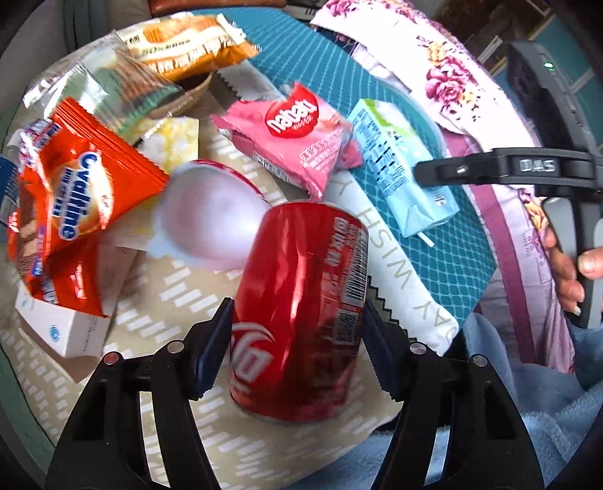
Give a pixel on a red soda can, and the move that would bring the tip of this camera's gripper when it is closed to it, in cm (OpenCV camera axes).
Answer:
(301, 312), offset (0.3, -1.0, -4.6)

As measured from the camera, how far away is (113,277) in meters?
0.10

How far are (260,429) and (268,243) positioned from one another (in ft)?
0.36

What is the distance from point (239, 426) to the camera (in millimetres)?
103

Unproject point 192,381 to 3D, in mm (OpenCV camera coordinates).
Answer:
(-33, 44, 60)

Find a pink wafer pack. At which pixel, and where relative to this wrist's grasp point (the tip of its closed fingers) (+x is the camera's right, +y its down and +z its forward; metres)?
(294, 143), offset (0.000, -0.091, -0.012)

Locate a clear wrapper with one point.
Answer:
(98,86)

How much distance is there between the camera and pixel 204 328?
8.4cm

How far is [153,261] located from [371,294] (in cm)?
14.4

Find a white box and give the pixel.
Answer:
[64,328]

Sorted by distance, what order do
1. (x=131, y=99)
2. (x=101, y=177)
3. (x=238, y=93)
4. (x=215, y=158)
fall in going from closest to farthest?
(x=101, y=177) < (x=131, y=99) < (x=215, y=158) < (x=238, y=93)

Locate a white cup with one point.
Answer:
[210, 219]

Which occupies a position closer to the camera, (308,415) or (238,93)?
(308,415)

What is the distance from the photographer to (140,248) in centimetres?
10.0

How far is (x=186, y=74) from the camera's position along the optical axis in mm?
111

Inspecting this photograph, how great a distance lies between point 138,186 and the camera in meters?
0.07

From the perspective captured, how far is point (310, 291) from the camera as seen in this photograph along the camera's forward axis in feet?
0.29

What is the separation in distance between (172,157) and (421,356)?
0.517 feet

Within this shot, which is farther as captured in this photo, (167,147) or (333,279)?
(167,147)

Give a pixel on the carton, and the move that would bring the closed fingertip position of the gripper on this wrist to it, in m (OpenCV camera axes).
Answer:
(399, 169), offset (0.082, -0.094, 0.031)

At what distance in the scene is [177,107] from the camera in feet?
0.37

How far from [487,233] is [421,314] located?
49.9 centimetres

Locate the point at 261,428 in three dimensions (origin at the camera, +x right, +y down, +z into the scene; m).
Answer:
(-0.020, 0.107, 0.104)
